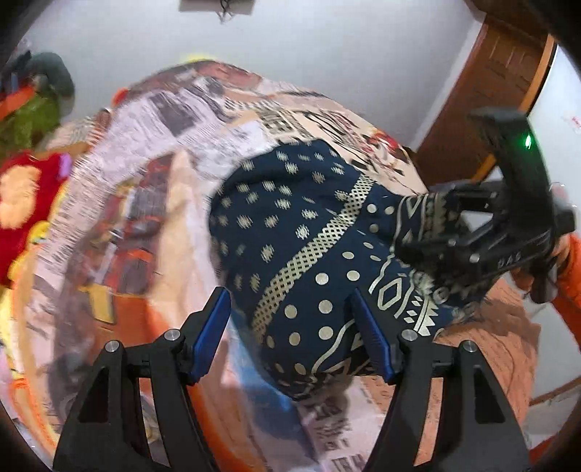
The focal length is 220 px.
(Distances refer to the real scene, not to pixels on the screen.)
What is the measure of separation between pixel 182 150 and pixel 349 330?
0.33 m

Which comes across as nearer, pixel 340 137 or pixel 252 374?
pixel 252 374

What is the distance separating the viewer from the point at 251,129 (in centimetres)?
37.1

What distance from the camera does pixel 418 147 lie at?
198.3cm

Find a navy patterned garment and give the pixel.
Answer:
[301,232]

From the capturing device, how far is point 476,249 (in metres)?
0.10

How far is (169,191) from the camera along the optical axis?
27.9cm

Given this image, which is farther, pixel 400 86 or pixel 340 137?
pixel 400 86

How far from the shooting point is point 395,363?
6.1 centimetres

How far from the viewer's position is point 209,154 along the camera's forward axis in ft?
0.99

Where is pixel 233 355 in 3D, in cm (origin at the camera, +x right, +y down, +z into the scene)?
(-5.6, 11.9, 19.0)

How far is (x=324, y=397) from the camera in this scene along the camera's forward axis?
149 mm

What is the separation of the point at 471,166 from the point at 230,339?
2235mm

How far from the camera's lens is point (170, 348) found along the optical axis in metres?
0.06

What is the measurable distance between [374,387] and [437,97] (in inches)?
100.89

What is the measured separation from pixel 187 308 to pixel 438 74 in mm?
2519

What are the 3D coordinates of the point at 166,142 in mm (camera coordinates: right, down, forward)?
(-242, -180, 362)

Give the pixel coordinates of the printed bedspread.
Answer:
(153, 153)

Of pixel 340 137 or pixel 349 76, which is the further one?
pixel 349 76
